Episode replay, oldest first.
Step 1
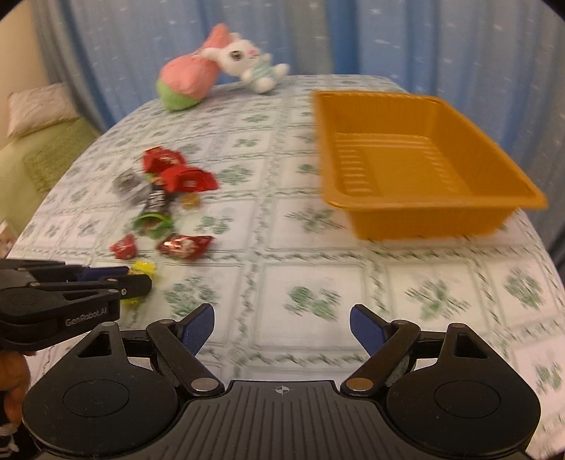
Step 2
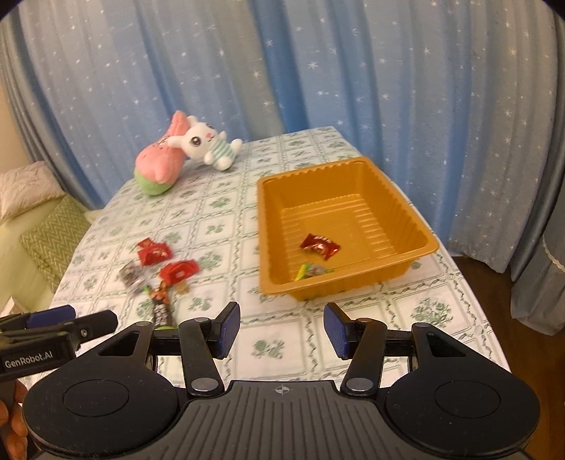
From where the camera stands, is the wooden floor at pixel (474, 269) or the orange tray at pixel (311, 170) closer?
The orange tray is in front.

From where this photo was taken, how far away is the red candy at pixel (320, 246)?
The red candy at pixel (320, 246) sits about 38.0 cm away.

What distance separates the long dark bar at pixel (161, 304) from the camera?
I'd say 35.2 cm.

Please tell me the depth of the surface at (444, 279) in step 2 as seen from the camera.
About 30.1 cm from the camera.

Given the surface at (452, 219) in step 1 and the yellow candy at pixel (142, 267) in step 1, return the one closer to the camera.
The closer one is the surface at (452, 219) in step 1.

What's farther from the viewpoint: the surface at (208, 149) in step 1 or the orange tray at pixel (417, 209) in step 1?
Farther: the surface at (208, 149) in step 1

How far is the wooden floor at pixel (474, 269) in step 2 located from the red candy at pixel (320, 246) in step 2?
My estimate is 120.1 cm.

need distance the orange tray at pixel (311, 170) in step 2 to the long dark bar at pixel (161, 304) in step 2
They're about 33.8 cm apart.

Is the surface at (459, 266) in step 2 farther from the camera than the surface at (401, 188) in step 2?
Yep.

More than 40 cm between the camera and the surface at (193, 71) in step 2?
Yep.

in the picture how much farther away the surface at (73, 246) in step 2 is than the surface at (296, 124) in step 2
Around 19.3 cm deeper.

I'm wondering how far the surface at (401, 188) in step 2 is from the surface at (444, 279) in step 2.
Roughly 74.9 cm.

